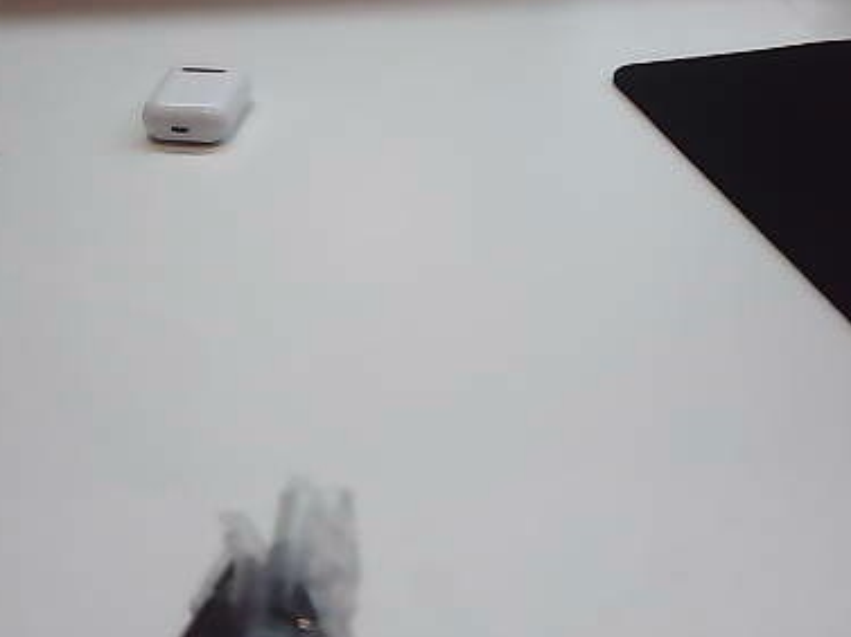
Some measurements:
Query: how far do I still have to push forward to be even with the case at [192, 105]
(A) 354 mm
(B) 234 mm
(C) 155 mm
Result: A
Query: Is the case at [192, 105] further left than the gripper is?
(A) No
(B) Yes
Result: B
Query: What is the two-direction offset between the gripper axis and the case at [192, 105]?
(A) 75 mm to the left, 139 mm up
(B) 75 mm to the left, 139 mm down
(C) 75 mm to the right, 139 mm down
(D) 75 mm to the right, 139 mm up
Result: B
